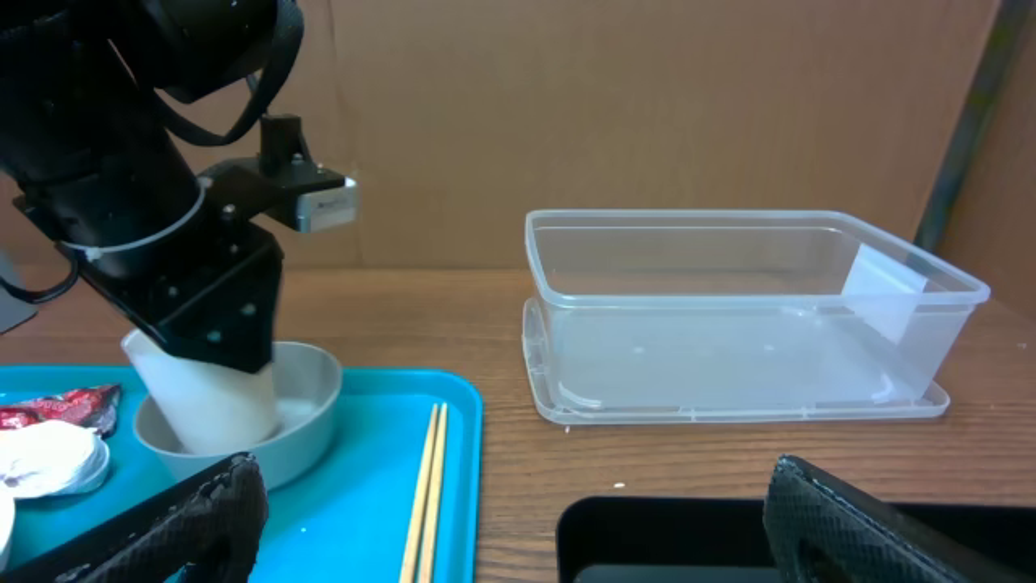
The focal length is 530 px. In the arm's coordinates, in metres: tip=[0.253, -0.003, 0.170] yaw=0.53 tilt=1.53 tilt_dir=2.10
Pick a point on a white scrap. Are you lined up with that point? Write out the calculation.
White scrap: pixel (46, 457)
Where the gripper would land, going straight down: below the image
Gap right in the image ≈ -0.271 m
Gap up in the image ≈ 0.155 m
Image right, in the arm's axes = (cos(yaw), sin(yaw)) = (cos(0.53), sin(0.53)) = (0.863, 0.506)
Image up, in the arm's axes = (-sin(yaw), cos(yaw)) = (-0.506, 0.863)
Move = gap right × image right + gap up × image up = -0.271 × (0.863, 0.506) + 0.155 × (-0.506, 0.863) = (-0.312, -0.003) m
New position = tip + move = (0.253, -0.003) + (-0.312, -0.003) = (-0.059, -0.006) m
Length of the move = √((-0.312)² + (-0.003)²) = 0.312 m
Lined up (within 0.02 m)? 0.312 ≥ 0.02, so no
